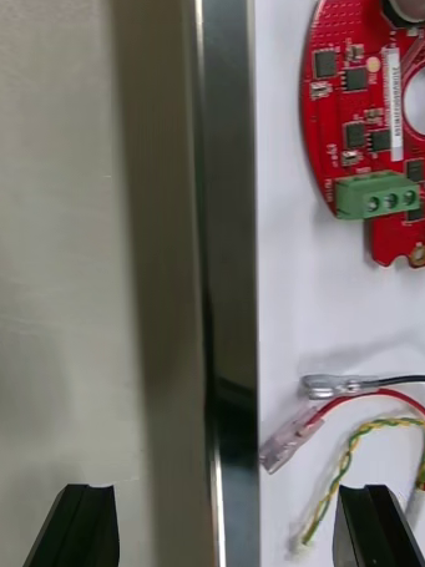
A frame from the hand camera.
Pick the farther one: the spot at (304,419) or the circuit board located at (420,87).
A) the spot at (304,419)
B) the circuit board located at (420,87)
A)
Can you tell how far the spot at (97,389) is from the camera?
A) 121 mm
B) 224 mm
A)
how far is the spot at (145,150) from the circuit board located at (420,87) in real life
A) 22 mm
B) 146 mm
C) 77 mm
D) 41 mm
C)
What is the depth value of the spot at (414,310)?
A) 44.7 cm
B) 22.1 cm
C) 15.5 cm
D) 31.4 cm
C)
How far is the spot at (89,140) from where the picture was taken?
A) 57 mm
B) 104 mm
B)
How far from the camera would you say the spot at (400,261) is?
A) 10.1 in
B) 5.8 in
B)
